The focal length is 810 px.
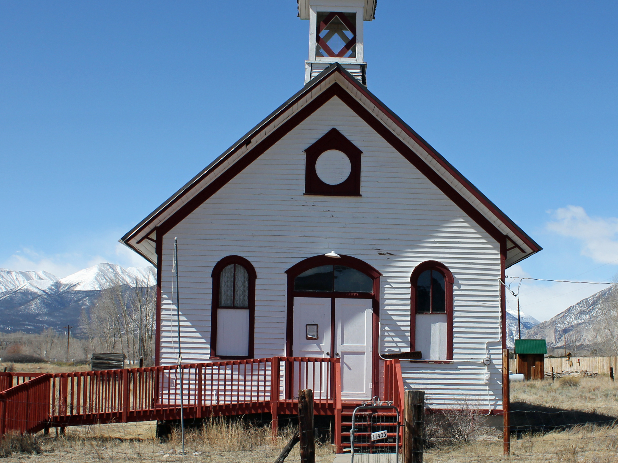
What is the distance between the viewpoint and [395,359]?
55.8 ft

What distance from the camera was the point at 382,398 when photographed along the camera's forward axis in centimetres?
1683

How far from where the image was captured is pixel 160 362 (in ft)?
58.5

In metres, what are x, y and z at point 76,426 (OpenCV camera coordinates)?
(-5.24, 4.41, 18.86)

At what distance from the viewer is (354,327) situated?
18.0 meters

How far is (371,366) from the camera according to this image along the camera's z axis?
17663mm

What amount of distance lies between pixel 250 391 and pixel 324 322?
2223 millimetres

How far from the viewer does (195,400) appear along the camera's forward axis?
17.2 meters

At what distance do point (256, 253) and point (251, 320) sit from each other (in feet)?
4.85

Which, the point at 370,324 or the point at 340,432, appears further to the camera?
the point at 370,324

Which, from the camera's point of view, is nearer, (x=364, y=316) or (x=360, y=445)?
(x=360, y=445)

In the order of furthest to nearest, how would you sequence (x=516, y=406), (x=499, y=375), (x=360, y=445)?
1. (x=516, y=406)
2. (x=499, y=375)
3. (x=360, y=445)

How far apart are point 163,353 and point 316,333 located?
131 inches

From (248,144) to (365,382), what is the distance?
230 inches

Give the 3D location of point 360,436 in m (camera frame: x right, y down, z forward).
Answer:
(1.00, 3.92, 15.55)

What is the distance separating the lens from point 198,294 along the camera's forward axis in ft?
58.9

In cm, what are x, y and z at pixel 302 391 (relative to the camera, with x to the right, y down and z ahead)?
(-7, 194, 988)

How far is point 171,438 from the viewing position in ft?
56.1

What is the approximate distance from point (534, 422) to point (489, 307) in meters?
5.01

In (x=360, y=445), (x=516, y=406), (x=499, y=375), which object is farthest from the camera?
(x=516, y=406)

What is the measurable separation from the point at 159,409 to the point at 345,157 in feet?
22.2

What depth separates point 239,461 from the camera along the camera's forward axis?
1393cm

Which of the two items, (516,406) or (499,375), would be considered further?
(516,406)
